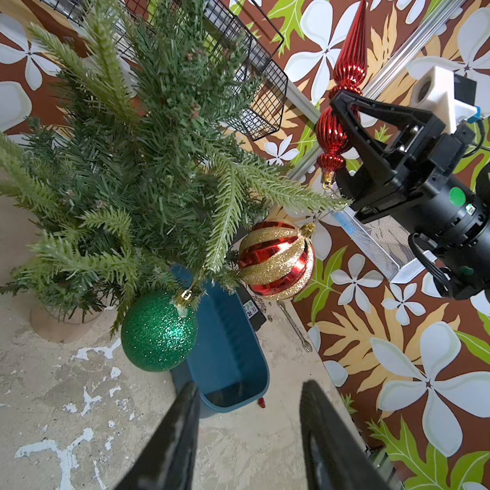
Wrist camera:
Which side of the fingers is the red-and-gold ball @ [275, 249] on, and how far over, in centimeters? 2.2 centimeters right
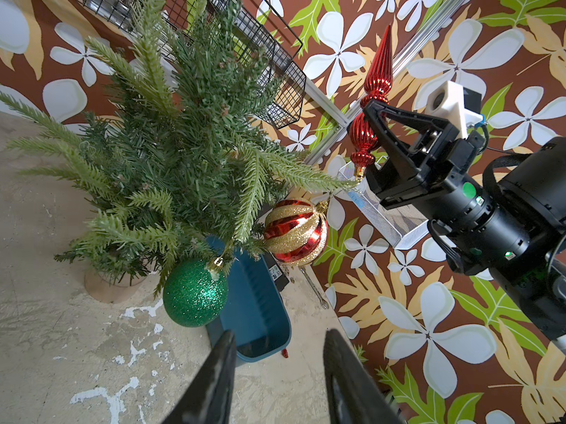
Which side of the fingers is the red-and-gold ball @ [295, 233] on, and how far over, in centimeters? 1.5 centimeters right
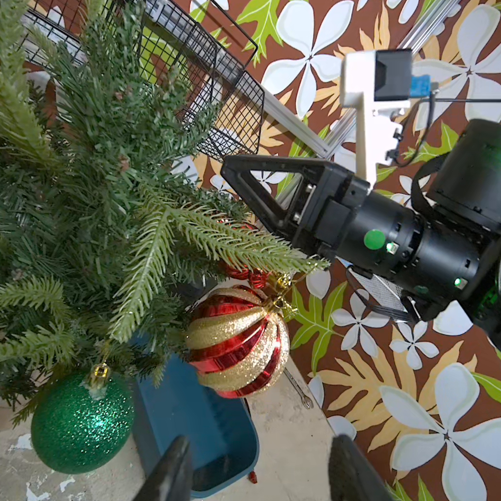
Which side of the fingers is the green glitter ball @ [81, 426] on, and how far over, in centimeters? 10.2 centimeters left
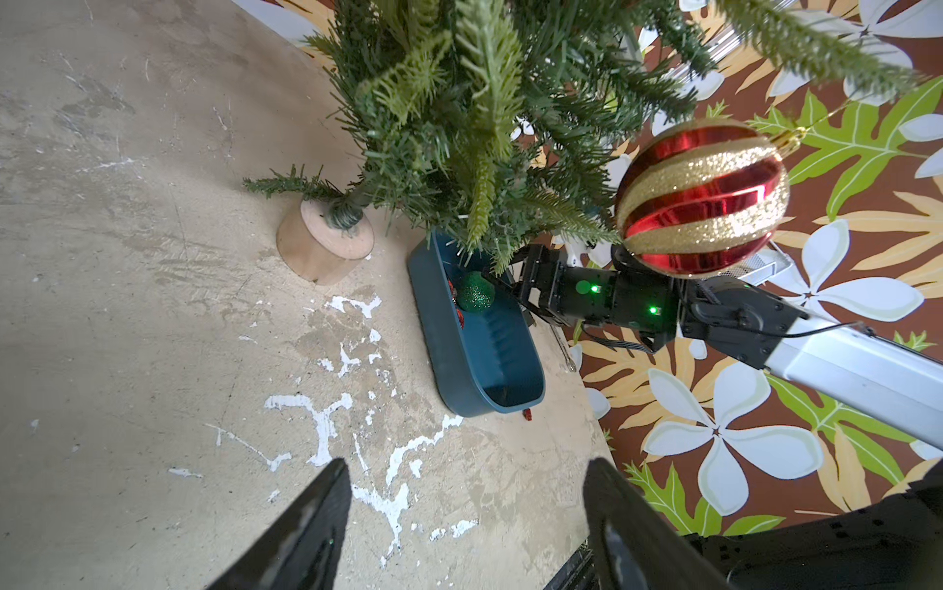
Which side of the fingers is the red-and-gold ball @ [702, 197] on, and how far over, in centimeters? 11.2 centimeters right
